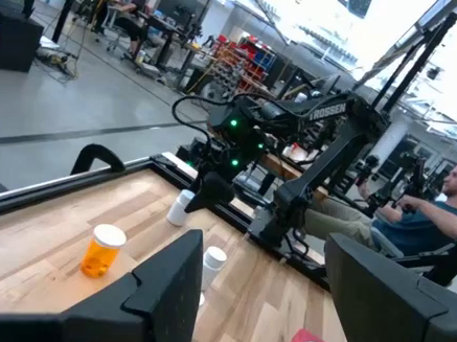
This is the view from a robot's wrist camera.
Judging by the image, how wide do you think the translucent orange bottle @ (109,238) is? Answer in centimeters. Return JSON.

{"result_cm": 4.0}

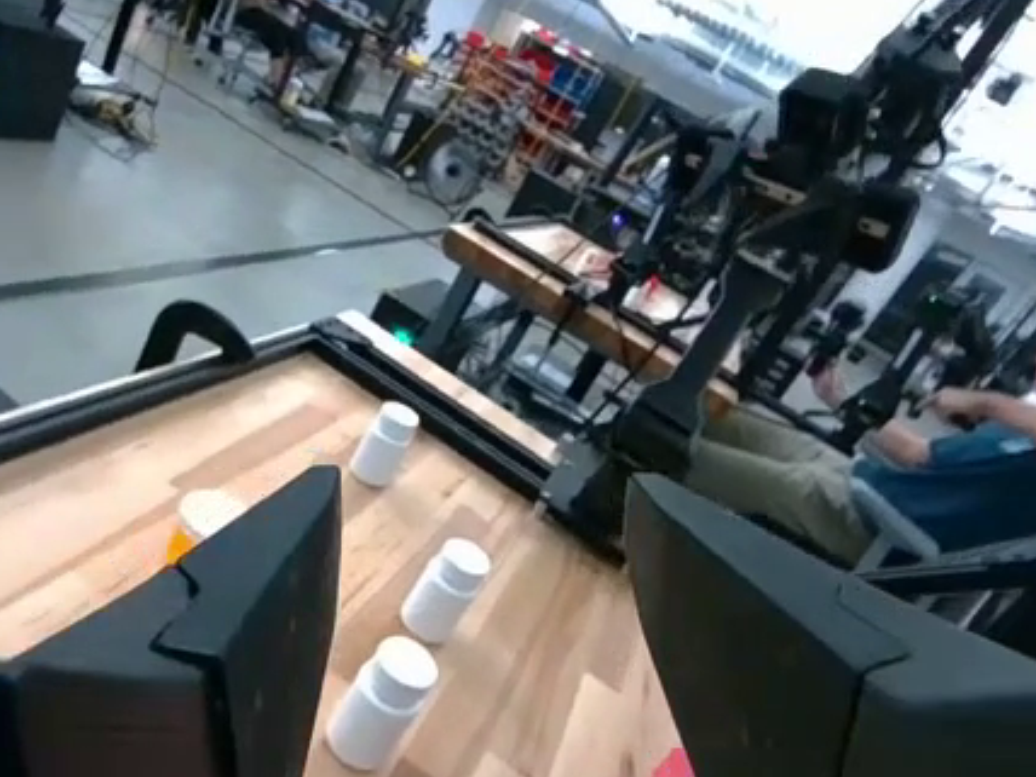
Judging by the image, how wide do you think the round white cap @ (405,674) is? Answer in centimeters. Return JSON.

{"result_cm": 3.4}

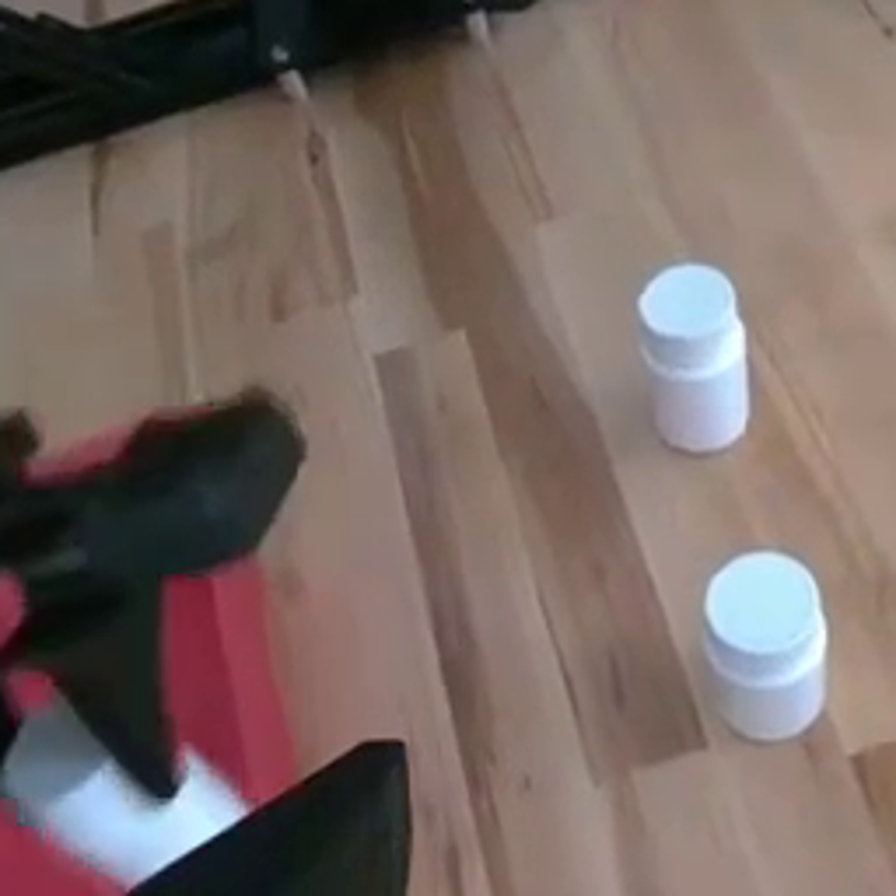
Judging by the image, how wide do you think the bottle @ (691,306) is? Answer in centimeters. Return JSON.

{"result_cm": 3.6}

